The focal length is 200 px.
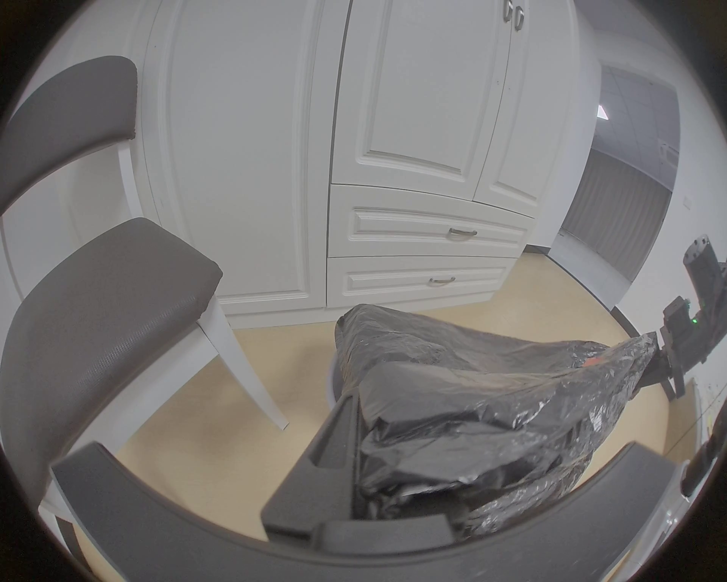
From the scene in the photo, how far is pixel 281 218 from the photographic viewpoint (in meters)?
0.397

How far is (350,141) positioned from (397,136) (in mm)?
102

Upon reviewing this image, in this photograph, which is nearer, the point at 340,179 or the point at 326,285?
the point at 340,179

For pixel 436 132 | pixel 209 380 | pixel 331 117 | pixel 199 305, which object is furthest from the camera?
pixel 209 380

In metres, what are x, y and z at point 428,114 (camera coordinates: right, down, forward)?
(0.140, -0.375, 0.317)

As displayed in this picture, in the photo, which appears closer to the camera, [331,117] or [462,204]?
[331,117]

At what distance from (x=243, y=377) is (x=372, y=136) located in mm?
470

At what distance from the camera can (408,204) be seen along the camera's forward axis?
0.450 metres

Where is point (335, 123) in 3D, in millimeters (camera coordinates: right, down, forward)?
(-53, -318, 300)

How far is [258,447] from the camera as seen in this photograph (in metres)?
0.341

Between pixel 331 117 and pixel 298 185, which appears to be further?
pixel 298 185

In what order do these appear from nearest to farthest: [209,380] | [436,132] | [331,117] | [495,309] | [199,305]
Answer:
[199,305]
[331,117]
[436,132]
[209,380]
[495,309]

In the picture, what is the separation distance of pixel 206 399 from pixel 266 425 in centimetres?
18.7

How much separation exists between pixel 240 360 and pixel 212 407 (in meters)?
0.377

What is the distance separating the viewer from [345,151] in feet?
1.118

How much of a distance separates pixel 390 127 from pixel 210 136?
13.83 inches

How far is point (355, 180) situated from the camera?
386mm

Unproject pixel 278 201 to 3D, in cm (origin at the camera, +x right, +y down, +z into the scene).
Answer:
(-17.7, -18.8, 37.1)

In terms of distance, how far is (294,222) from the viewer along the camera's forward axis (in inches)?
16.15

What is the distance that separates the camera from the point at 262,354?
0.534 meters

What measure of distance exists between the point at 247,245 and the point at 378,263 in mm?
341

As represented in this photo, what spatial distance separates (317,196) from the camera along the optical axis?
0.388m

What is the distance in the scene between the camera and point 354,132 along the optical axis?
1.048 feet
